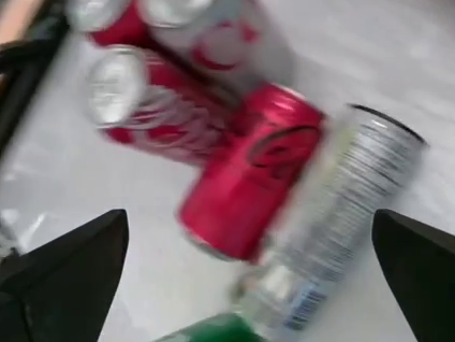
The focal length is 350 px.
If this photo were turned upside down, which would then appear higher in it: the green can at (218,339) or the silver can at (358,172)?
the green can

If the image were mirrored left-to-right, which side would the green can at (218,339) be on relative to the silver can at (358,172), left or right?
right

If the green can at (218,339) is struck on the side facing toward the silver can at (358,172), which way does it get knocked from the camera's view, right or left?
left

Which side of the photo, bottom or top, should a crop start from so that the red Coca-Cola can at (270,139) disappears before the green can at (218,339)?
top

